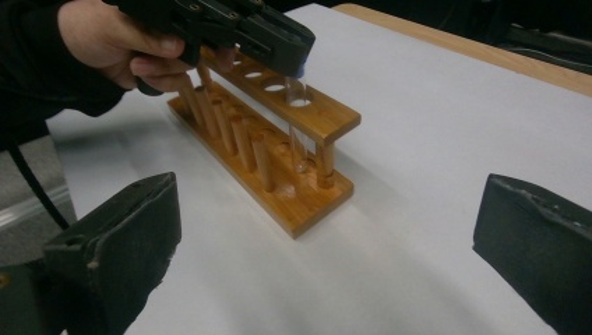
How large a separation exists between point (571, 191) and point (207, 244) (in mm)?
303

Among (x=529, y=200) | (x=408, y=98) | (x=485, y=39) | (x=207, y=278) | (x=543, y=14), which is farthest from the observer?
(x=543, y=14)

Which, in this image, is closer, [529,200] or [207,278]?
[529,200]

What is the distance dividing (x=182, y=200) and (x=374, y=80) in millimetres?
278

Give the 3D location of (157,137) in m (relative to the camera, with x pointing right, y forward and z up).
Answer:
(-0.155, 0.339, 0.033)

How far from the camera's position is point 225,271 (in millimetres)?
222

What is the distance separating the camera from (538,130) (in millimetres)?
307

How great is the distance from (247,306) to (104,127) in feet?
0.944

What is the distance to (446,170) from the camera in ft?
0.909

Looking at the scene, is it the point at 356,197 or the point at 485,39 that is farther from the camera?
the point at 485,39

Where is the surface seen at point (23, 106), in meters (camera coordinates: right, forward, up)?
(-0.237, 0.262, 0.052)

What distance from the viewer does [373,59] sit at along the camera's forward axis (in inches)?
17.09

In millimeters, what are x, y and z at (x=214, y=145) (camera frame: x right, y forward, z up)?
(-80, 300, 21)

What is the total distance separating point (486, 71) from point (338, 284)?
1.153 ft

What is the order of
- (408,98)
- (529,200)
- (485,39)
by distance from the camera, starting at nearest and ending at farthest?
(529,200) → (408,98) → (485,39)

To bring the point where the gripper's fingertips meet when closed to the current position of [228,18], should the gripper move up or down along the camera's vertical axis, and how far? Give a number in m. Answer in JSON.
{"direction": "up", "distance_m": 0.092}

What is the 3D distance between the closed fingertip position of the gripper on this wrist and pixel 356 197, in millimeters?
157

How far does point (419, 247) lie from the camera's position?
0.738 feet

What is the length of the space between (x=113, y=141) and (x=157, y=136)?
49 millimetres

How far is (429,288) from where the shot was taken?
20.4 cm

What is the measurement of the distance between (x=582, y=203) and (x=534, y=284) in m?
0.249

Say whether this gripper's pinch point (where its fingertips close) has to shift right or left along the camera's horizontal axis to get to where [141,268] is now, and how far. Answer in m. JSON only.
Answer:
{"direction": "left", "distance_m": 0.044}

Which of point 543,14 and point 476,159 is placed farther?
point 543,14

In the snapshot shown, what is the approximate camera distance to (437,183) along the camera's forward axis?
267 millimetres

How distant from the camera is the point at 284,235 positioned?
0.240 metres

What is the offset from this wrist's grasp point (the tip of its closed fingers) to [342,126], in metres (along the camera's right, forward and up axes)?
(0.022, 0.085, 0.033)

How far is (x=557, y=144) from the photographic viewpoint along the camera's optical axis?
0.292m
